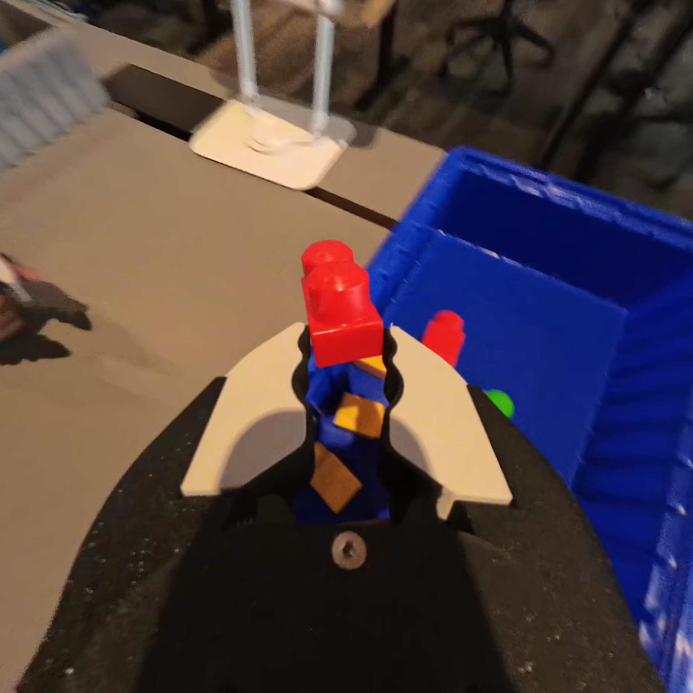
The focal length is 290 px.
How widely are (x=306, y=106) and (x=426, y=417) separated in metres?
0.598

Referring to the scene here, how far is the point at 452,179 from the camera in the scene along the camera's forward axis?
0.303m

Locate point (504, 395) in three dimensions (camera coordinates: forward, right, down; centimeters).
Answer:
(26.6, 14.4, 4.5)

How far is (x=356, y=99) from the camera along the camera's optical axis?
1.692m

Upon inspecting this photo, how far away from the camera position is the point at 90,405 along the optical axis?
0.319 meters

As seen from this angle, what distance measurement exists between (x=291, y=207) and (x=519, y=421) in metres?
0.392

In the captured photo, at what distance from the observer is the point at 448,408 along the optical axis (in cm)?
8.5

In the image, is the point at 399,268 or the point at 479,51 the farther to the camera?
the point at 479,51

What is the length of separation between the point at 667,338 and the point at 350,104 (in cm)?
199.9

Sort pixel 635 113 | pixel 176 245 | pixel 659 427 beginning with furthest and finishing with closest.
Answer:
pixel 635 113 → pixel 176 245 → pixel 659 427

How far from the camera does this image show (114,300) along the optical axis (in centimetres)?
36.6

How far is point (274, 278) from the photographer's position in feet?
1.218

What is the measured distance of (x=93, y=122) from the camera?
0.499 meters

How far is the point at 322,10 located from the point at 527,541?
473mm

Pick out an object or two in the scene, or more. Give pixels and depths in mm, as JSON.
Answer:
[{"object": "blue bin", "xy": [525, 300], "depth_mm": 343}, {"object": "red two-stud block", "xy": [343, 318], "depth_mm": 120}]

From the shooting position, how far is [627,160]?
144.5 centimetres

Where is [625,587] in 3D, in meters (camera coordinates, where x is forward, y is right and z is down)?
(0.184, 0.177, 0.153)
